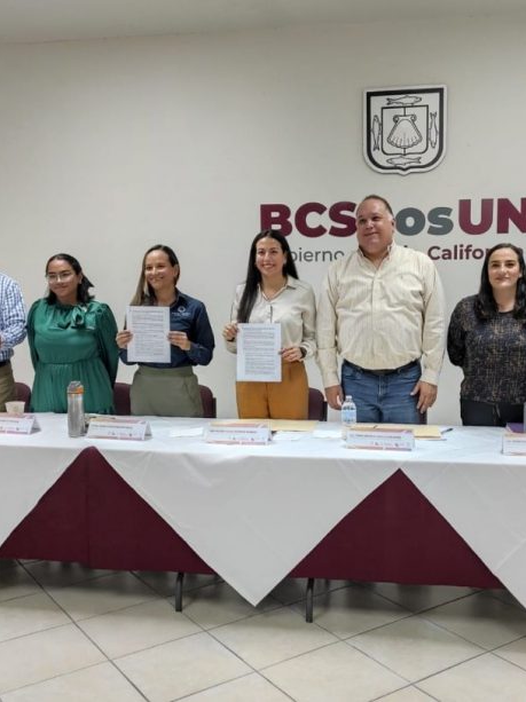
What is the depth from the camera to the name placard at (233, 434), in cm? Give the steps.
Edges: (204, 434), (271, 434)
Physical size parallel to the image plane ≈ 24.8 cm
Apparent size = 271 − 204 = 67 px
Focal length ≈ 660 px
Distance from the camera = focal length × physical size ÷ apparent size = 660 × 24.8 ÷ 67 = 244.3 cm
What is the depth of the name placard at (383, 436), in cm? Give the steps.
Edges: (344, 435), (414, 439)
Physical size parallel to the image plane ≈ 24.7 cm
Apparent size = √((414 − 344)² + (439 − 435)²) = 70 px
Distance from the camera = focal length × physical size ÷ apparent size = 660 × 24.7 ÷ 70 = 232.9 cm
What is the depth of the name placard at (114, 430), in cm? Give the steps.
Edges: (86, 426), (151, 430)
Physical size parallel to the image plane ≈ 24.0 cm
Apparent size = √((151 − 86)² + (430 − 426)²) = 65 px
Distance from the camera = focal length × physical size ÷ apparent size = 660 × 24.0 ÷ 65 = 243.7 cm
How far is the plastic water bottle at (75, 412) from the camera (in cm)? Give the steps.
Edges: (74, 380), (77, 437)
Physical size parallel to the image plane ≈ 21.4 cm
Apparent size = √((77 − 74)² + (437 − 380)²) = 57 px
Distance from the camera = focal length × physical size ÷ apparent size = 660 × 21.4 ÷ 57 = 247.8 cm
